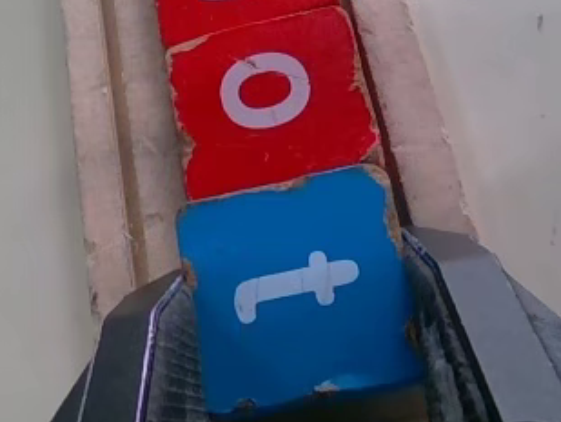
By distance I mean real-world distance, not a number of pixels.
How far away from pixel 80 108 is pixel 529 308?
0.083 meters

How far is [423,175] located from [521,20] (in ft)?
0.117

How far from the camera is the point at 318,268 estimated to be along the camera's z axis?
9.6 cm

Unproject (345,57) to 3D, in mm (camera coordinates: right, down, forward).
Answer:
(10, -24, 114)

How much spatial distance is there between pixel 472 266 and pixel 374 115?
4.3 cm

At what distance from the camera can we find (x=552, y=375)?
0.216 ft

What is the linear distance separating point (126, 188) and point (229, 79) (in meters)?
0.025

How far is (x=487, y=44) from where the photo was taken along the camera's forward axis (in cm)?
12.6

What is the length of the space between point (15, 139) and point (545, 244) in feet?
0.294

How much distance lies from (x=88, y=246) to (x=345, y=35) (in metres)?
0.054

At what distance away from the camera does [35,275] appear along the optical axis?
11.5 centimetres

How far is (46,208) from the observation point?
119mm

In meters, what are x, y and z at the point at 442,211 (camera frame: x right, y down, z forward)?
(0.025, 0.000, 0.114)

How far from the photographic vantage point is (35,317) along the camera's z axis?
11.3 centimetres

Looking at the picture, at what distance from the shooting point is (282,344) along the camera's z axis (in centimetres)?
9.2

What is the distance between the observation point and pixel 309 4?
11.8cm

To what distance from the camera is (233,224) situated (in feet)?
0.325

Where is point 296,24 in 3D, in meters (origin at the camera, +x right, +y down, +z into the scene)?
(0.002, -0.030, 0.117)
